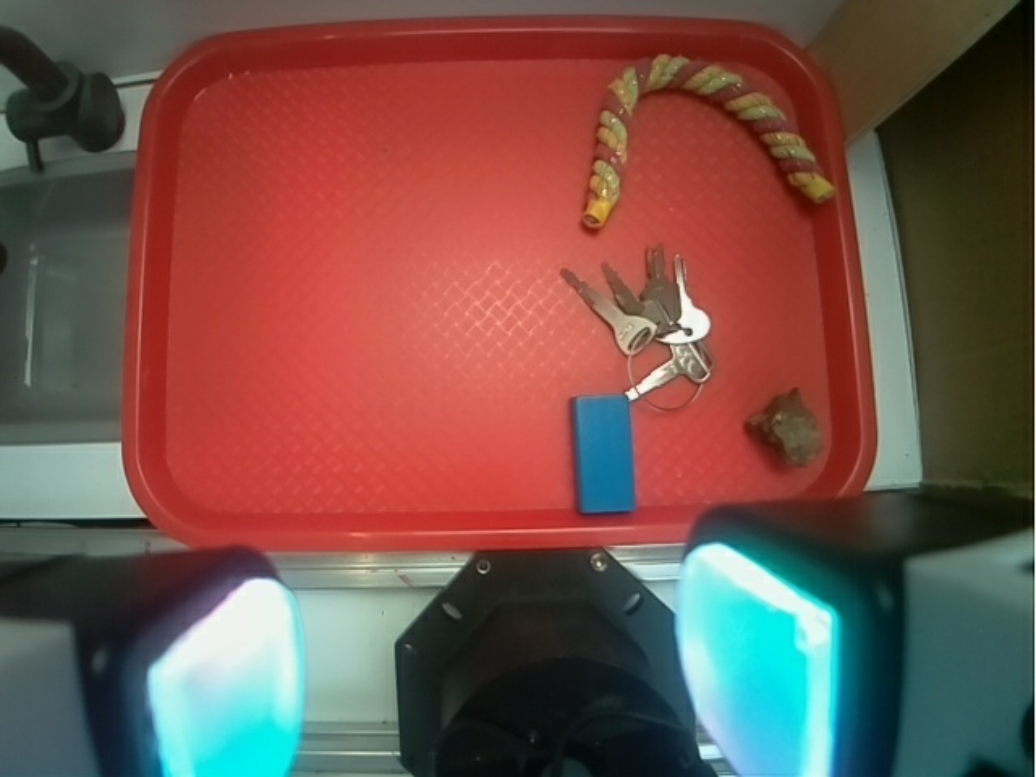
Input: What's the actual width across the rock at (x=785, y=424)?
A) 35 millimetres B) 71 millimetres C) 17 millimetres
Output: A
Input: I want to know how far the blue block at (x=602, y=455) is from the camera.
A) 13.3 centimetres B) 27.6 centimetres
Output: B
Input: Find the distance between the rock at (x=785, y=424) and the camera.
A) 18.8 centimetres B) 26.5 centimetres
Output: B
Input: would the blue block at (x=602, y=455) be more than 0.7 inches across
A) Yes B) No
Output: A
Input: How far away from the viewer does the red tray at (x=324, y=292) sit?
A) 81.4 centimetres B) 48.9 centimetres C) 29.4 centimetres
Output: C
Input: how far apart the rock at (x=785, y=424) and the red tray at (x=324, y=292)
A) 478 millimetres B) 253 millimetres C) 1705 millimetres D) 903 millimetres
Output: B
